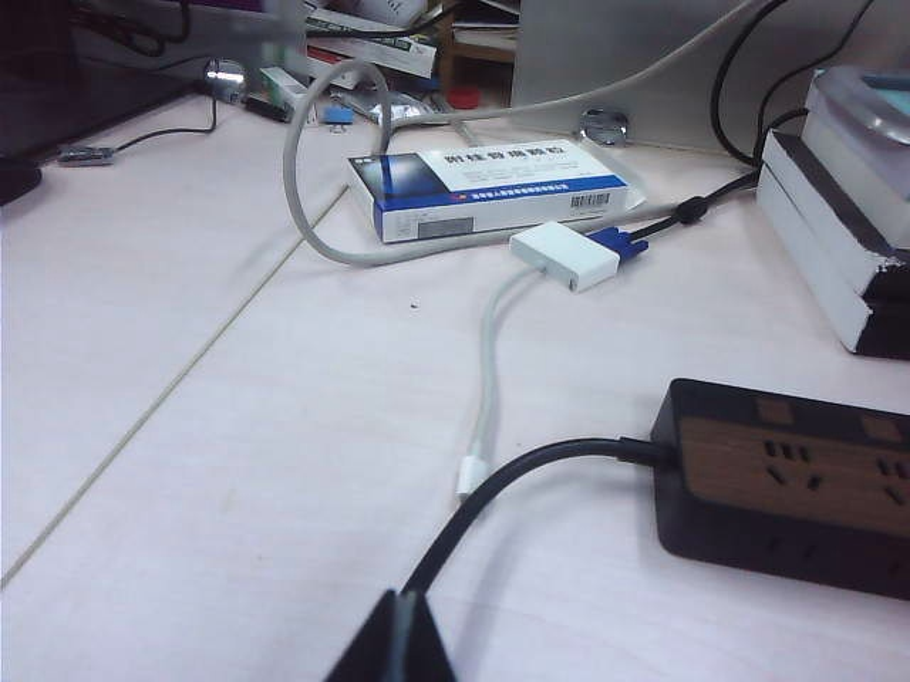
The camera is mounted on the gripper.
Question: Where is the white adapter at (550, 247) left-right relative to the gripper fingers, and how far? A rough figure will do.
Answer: right by 2 in

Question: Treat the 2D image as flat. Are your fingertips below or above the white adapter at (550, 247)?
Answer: below

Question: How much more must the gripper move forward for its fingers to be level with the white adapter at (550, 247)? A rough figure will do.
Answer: 13 in

